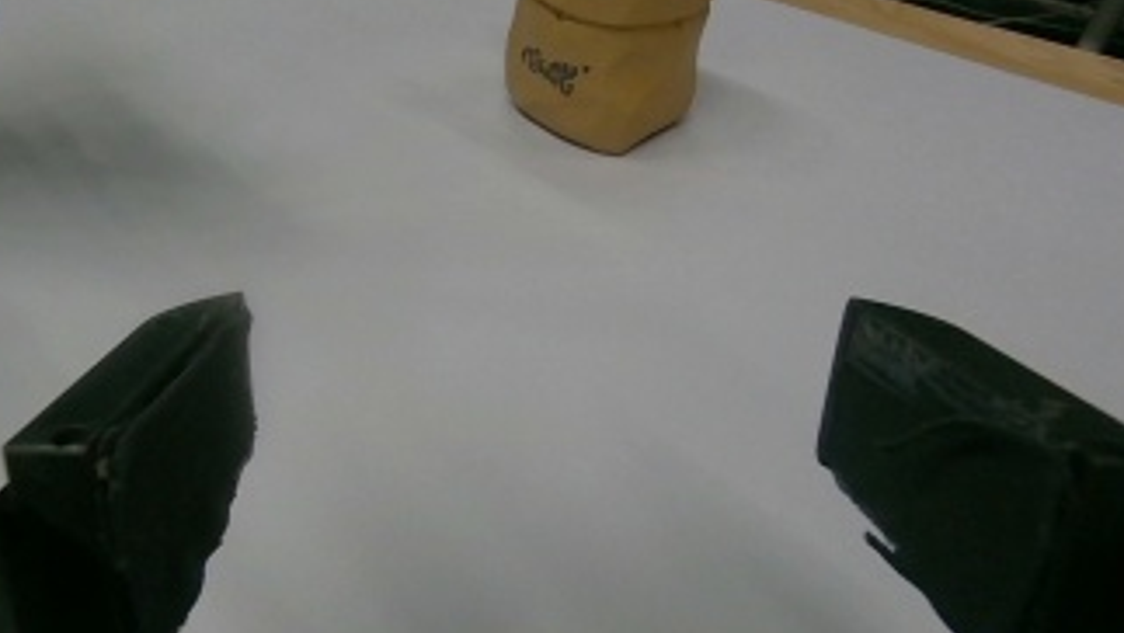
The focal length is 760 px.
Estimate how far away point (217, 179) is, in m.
0.328
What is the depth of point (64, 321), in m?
0.269
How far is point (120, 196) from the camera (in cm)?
32.2
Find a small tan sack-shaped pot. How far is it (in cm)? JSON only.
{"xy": [614, 33], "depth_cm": 28.8}
